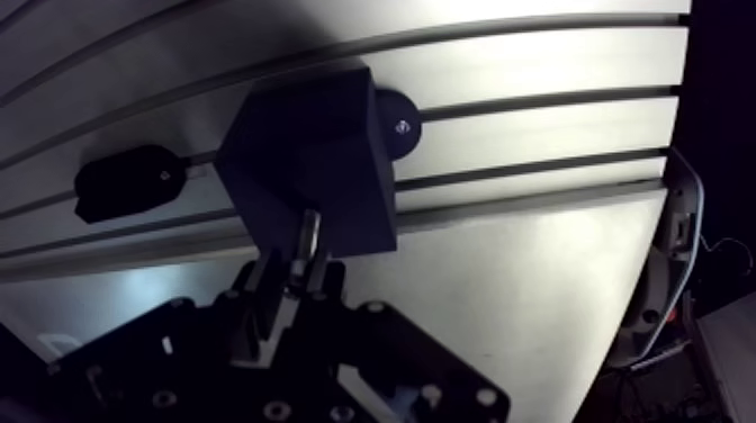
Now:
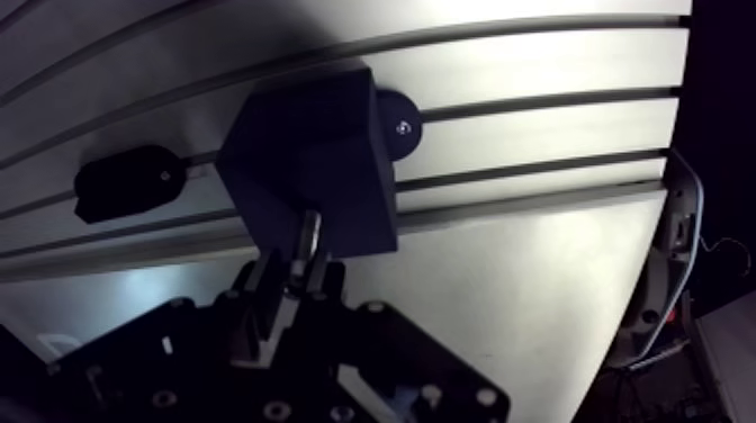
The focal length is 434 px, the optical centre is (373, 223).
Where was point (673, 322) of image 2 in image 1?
[674, 322]
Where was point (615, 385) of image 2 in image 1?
[617, 385]
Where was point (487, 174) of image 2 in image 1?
[487, 174]
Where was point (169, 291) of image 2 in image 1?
[169, 291]
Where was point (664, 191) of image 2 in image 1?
[664, 191]
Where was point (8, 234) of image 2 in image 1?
[9, 234]
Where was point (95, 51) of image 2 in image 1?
[94, 51]
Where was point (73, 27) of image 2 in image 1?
[73, 27]
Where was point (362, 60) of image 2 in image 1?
[361, 59]
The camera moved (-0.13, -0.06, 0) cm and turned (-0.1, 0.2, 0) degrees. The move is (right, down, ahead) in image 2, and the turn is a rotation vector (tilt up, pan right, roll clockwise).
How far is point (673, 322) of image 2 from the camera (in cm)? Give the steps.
Same point in image 1: (674, 322)
Lens distortion: too large to triangulate
Depth by eye ≈ 162.2 cm
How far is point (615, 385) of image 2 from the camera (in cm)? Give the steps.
Same point in image 1: (617, 385)
Lens distortion: too large to triangulate
Depth by eye ≈ 207.6 cm
